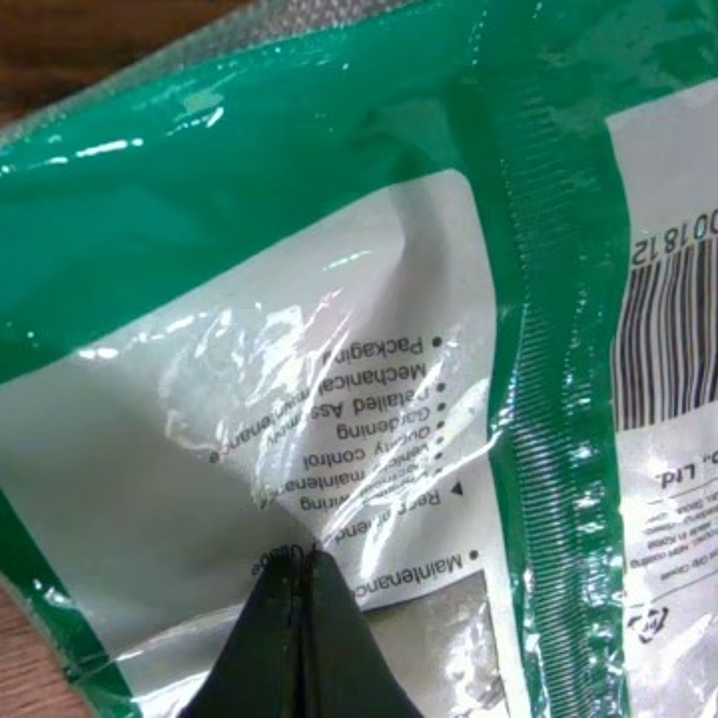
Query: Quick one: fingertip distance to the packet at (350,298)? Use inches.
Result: Approximately 1.7 inches.
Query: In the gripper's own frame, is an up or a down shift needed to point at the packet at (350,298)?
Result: Up.
